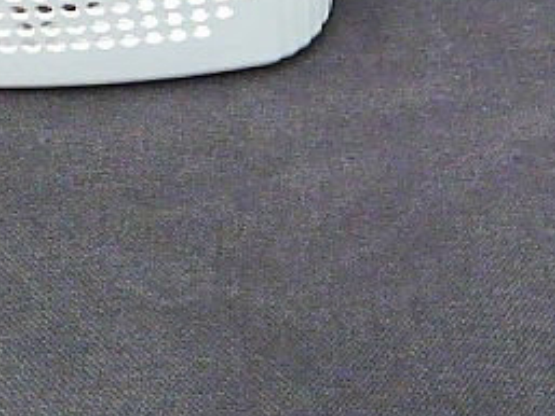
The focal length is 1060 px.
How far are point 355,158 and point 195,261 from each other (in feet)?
0.257

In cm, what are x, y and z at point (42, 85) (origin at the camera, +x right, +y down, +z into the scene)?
(-10.4, -5.5, 47.3)

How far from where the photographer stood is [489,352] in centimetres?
38.9

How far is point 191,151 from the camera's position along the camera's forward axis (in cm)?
45.2

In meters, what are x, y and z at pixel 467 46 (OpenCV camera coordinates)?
(0.085, -0.072, 0.471)

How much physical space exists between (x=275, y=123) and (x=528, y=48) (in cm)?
11.9

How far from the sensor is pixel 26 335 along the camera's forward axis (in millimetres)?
413

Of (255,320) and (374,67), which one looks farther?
(374,67)

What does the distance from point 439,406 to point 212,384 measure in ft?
0.265

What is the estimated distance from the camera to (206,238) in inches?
16.82

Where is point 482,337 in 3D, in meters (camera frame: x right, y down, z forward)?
(0.074, 0.046, 0.392)

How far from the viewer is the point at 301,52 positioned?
47.7 cm

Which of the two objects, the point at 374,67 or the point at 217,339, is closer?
the point at 217,339

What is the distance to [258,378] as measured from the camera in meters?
0.393

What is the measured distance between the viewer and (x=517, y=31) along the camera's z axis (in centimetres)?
47.3

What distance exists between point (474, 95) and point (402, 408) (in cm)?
14.4

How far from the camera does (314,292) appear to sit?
40.9cm

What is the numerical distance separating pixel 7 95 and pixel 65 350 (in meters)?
0.132

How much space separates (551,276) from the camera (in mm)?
403

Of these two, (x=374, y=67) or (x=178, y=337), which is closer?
(x=178, y=337)

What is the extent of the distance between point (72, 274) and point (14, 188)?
0.053m
